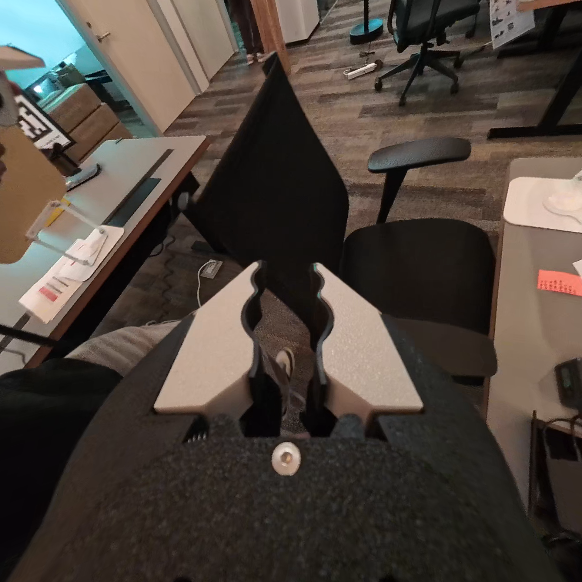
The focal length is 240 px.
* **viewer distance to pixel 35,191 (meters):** 0.705
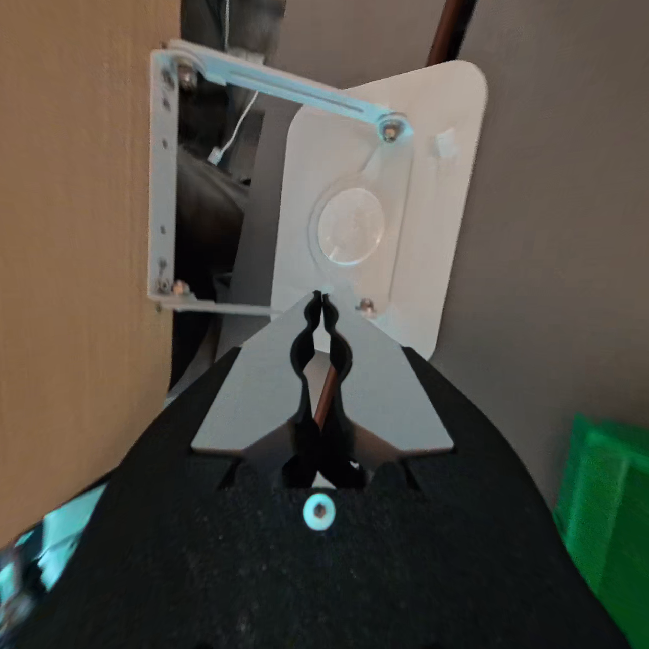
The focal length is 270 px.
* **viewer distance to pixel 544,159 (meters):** 0.169
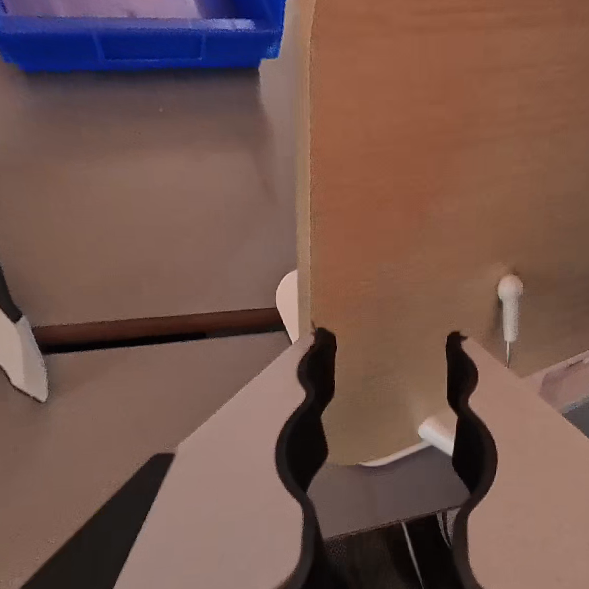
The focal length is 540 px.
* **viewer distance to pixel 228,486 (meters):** 0.086
